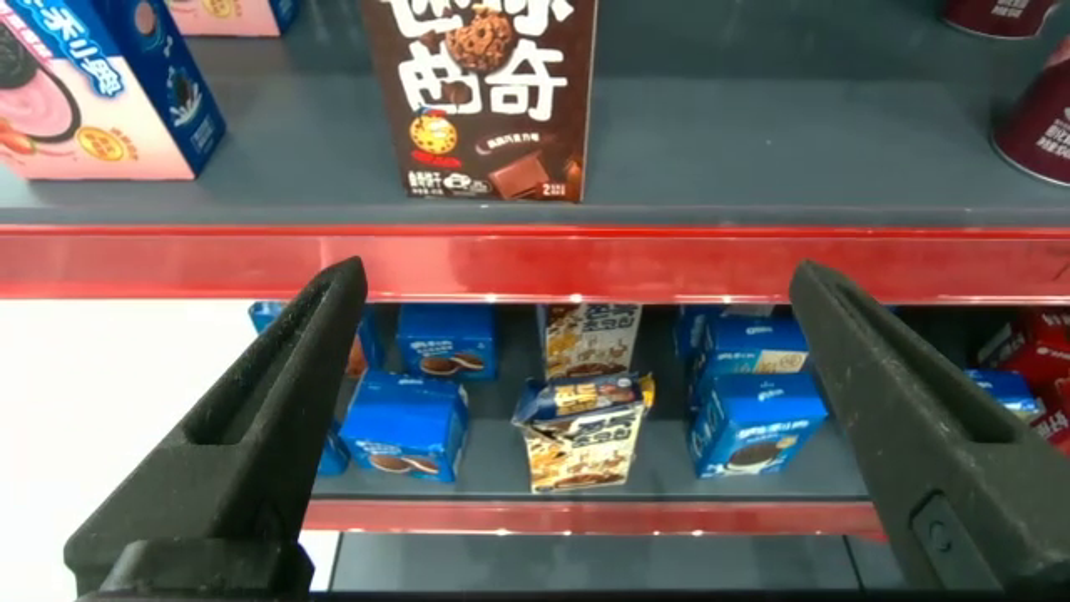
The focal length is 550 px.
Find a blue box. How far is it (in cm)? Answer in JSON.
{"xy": [403, 433], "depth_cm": 55.5}
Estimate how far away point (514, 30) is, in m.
0.20
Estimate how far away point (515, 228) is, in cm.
26.1
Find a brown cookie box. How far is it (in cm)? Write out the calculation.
Location: (480, 64)
Edges: (385, 101), (587, 101)
Apparent span = 587 − 385 = 202 px
True span ≈ 8.5 cm
Depth = focal length × true span / apparent span = 550 × 8.5 / 202 = 23.1 cm
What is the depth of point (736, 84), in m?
0.34
